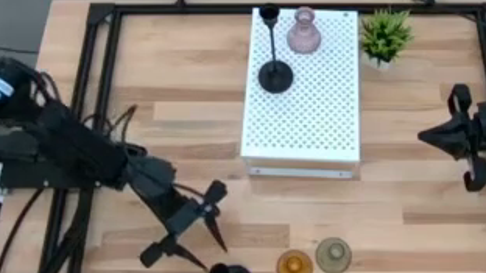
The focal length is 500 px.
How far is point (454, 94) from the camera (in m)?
0.927
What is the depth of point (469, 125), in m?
0.869
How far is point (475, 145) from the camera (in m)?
0.857
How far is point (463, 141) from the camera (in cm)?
84.2
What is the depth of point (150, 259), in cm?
81.0
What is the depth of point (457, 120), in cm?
86.8
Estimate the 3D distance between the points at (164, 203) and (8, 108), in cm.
28.5
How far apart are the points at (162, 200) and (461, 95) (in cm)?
55.4
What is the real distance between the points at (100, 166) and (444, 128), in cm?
59.1
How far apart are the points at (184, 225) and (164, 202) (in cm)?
5.3
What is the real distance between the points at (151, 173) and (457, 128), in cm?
52.5
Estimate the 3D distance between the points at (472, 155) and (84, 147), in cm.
64.3
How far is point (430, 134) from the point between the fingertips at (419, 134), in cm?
1.9
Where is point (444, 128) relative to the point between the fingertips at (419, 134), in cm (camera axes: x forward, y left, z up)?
-0.7, -4.2, 1.2
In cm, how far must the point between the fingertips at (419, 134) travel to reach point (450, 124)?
5.7
